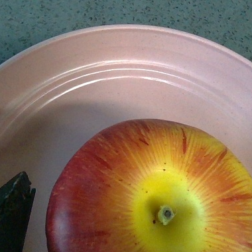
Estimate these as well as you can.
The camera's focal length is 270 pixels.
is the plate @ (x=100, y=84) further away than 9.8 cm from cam Yes.
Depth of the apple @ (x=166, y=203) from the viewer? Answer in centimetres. ~7.3 cm.
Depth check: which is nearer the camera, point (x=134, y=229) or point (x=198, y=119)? Point (x=134, y=229).
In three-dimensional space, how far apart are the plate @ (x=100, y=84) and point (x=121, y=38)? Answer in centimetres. ~2.8 cm.
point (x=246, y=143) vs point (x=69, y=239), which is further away Point (x=246, y=143).
